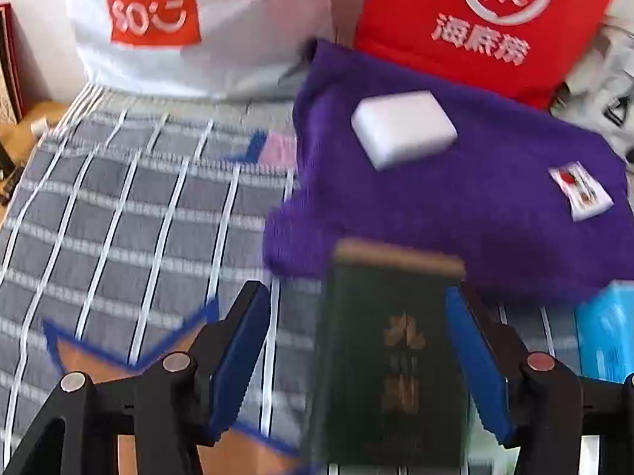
Question: If the blue box at (628,337) gets towed away from the middle of the image, which side goes last, right or left?
Answer: left

Question: The purple towel at (462,198) should sit in the middle of the final image. Adding canvas is not allowed, only trimming: which side, right or left?
Answer: left

Question: Sorting the image centre and the blue box at (628,337) by x descending, which comes first, the centre or the object?
Answer: the object

Question: If this photo were rotated 90 degrees counterclockwise, would the white sponge block at (404,128) be above or below the small white packet at (580,192)?
Answer: below

Question: If a person described the white sponge block at (404,128) as being to the left of the small white packet at (580,192) here, did they make an error?
Answer: no

